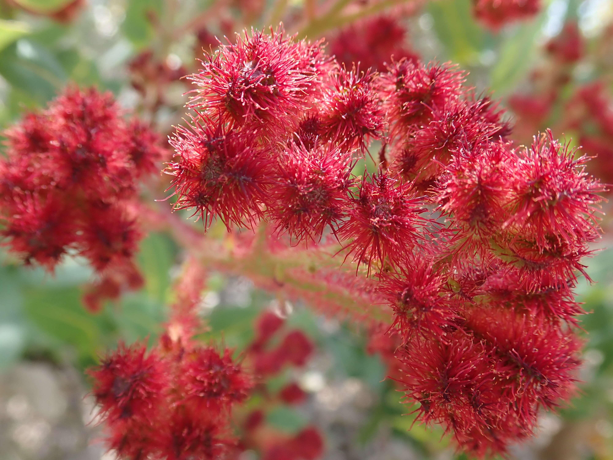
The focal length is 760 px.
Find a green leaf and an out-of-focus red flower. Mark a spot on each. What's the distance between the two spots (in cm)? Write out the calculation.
Green leaf: pixel (515, 56), depth ≈ 19.1 cm
Out-of-focus red flower: pixel (567, 44), depth ≈ 20.5 cm
Offset across the image ≈ 1.9 cm
Depth offset = 20.5 - 19.1 = 1.4 cm
Straight-line distance = √(offset across the image² + depth offset²) = √(1.9² + 1.4²) = 2.4 cm
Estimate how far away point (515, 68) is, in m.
0.190
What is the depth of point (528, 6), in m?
0.153
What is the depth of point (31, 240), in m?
0.121
